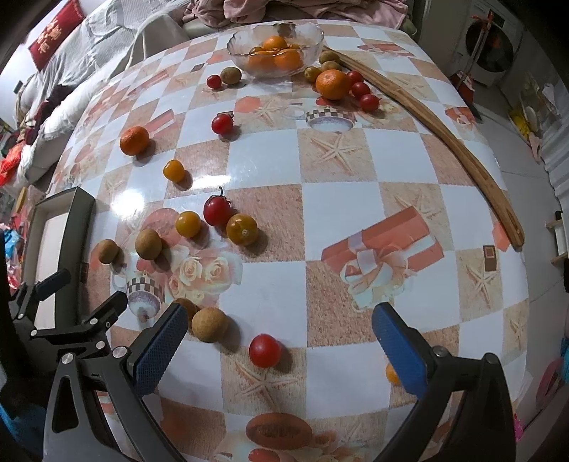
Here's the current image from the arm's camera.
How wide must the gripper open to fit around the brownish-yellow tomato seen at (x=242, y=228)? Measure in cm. About 2.3cm across.
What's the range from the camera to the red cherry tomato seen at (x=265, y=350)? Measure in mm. 130mm, roughly.
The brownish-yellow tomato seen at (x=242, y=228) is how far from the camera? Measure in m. It's roughly 0.153m from the lens.
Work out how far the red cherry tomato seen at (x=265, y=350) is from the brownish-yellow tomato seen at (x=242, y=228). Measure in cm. About 8.5cm, straight-line.
